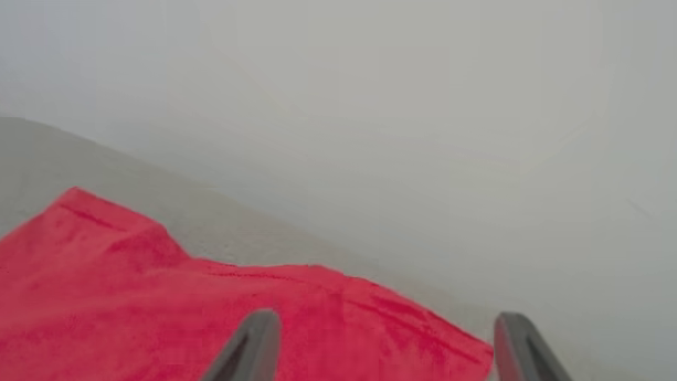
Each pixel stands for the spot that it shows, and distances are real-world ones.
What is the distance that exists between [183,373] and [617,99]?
36.6 centimetres

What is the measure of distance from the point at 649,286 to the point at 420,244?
22.4cm

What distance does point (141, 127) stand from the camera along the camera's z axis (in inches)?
29.31

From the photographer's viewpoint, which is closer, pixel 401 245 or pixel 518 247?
pixel 518 247

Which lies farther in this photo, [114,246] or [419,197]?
[419,197]

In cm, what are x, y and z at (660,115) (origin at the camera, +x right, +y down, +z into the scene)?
(24.6, -5.7, 40.8)

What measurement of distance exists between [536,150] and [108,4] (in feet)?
1.652

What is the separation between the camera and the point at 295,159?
0.623 m

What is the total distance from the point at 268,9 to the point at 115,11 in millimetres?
221

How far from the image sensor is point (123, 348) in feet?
1.045

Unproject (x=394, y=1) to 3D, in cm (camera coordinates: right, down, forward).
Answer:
(4.9, -16.0, 47.8)

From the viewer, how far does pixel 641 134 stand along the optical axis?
421mm

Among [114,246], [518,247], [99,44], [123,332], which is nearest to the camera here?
[123,332]

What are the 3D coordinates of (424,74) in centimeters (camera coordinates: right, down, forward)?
(7.7, -10.2, 49.4)

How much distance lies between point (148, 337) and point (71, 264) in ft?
0.316

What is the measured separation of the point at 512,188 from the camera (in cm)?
50.0

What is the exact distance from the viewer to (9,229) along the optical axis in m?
0.420

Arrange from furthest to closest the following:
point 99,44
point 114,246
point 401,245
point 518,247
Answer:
point 99,44 → point 401,245 → point 518,247 → point 114,246

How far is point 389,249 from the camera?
2.000 ft

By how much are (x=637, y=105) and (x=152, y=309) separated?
37.7cm

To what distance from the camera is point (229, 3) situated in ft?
1.869

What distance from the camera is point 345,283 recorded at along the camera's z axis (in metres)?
0.369

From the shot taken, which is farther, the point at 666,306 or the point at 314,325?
the point at 666,306
